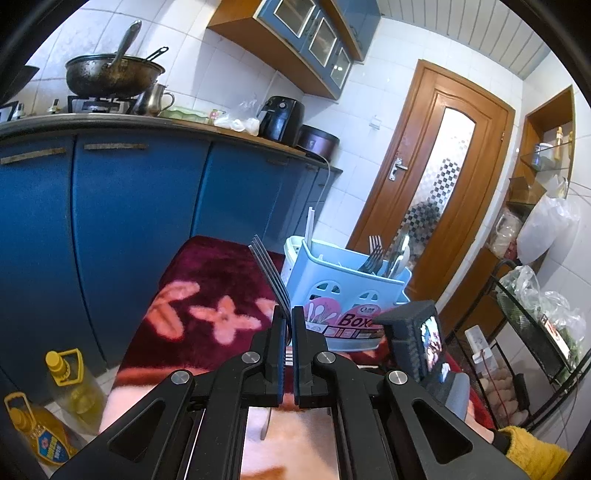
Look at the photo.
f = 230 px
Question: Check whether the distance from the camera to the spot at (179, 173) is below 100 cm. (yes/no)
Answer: Yes

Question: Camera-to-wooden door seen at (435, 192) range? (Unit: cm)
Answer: 134.3 cm

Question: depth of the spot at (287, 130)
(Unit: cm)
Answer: 110.6 cm

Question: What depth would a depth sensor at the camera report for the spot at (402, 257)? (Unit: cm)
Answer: 33.5 cm

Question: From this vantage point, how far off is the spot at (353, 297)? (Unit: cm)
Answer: 28.1 cm

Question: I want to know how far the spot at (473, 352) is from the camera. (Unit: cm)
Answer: 43.6 cm

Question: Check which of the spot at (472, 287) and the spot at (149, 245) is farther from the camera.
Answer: The spot at (472, 287)

